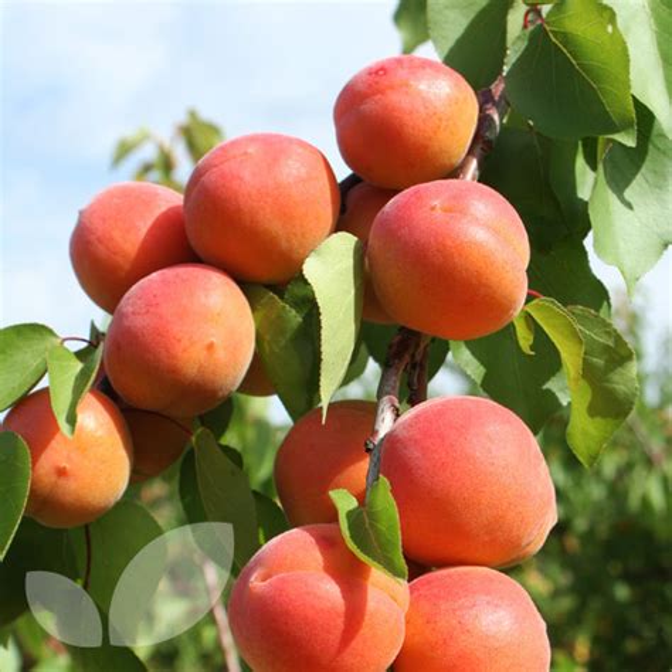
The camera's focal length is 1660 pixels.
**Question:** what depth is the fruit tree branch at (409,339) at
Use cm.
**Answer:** 51.3 centimeters

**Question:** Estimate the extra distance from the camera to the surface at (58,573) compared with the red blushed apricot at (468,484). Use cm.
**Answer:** 9.9 centimeters

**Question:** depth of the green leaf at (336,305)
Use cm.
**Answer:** 49.4 centimeters

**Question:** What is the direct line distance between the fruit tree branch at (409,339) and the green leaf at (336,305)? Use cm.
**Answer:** 3.1 centimeters

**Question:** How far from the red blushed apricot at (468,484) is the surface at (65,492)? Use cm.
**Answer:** 13.4 centimeters

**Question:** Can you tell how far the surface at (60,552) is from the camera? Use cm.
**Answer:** 55.5 centimeters

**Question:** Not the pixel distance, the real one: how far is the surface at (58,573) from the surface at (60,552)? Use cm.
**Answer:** 0.7 centimeters

